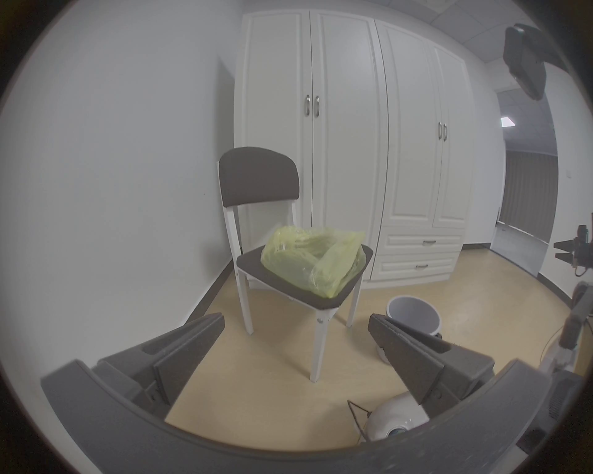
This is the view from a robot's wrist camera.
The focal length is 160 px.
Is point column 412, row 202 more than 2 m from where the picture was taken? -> no
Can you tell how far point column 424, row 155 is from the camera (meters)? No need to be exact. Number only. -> 0.69
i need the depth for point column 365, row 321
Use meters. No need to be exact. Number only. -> 0.75
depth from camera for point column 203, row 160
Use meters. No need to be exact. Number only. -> 0.77
